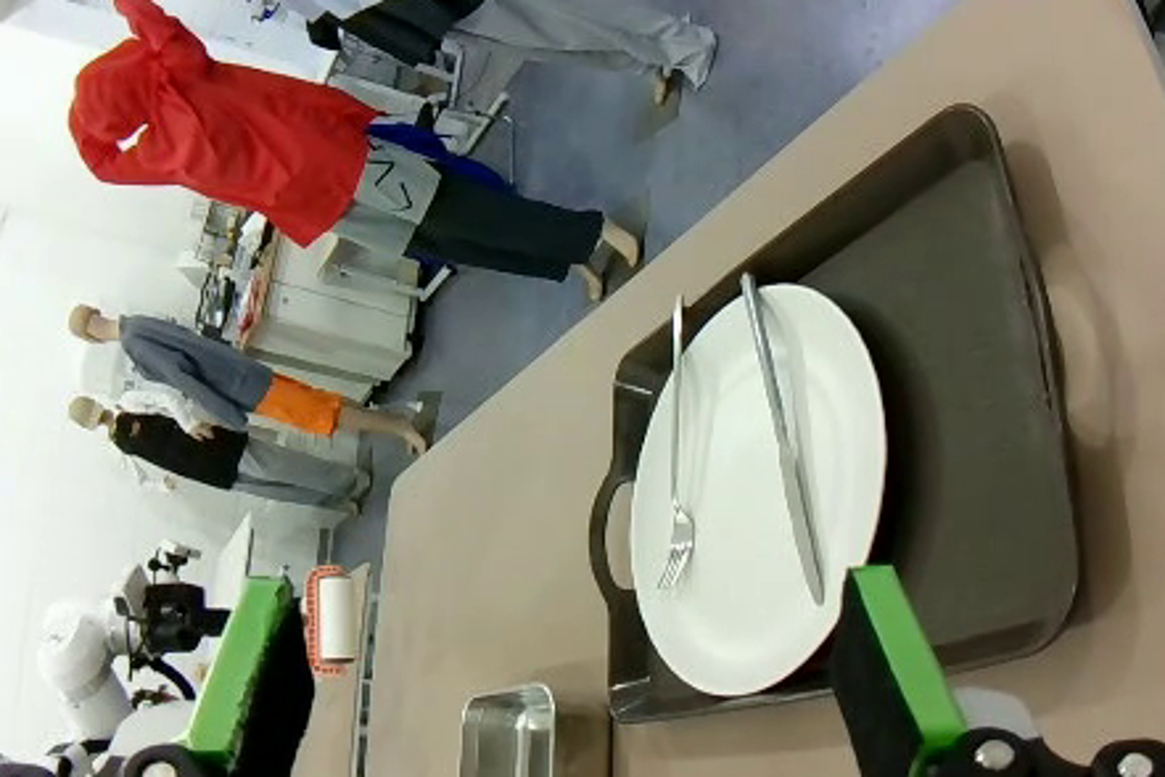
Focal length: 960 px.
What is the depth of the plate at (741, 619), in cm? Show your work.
True span ≈ 25.2 cm
Edges: (729, 693), (787, 285)
Span in pixels = sqrt((787 - 729)^2 + (693 - 285)^2) = 412 px
Depth = focal length * true span / span in pixels = 960 * 25.2 / 412 = 58.7 cm
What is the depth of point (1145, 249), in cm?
38.7
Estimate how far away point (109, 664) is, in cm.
106.6
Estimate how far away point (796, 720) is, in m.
0.517
